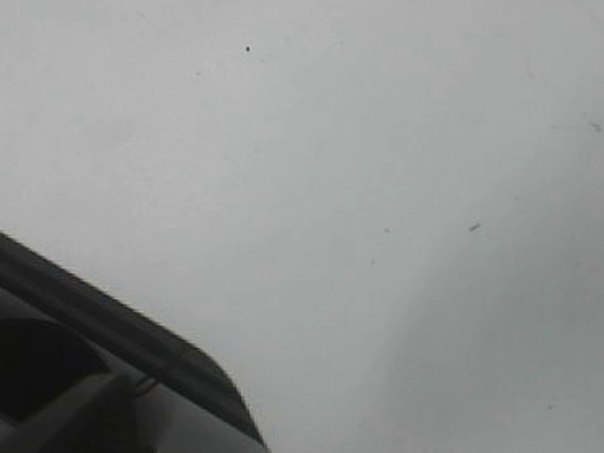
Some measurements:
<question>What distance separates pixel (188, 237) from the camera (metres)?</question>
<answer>Somewhere near 0.295 m.</answer>
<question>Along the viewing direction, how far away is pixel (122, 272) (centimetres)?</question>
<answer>The camera is 29.8 cm from pixel (122, 272).</answer>
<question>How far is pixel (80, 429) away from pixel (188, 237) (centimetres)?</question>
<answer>That's roughly 19.4 cm.</answer>
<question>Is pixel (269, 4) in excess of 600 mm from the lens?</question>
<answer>no</answer>
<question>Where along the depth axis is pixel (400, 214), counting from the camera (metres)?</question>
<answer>Looks like 0.285 m.</answer>
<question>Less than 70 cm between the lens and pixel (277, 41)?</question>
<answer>yes</answer>
